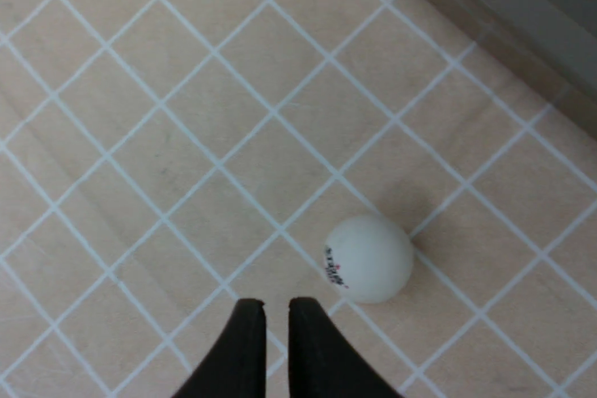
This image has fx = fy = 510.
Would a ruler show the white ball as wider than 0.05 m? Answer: no
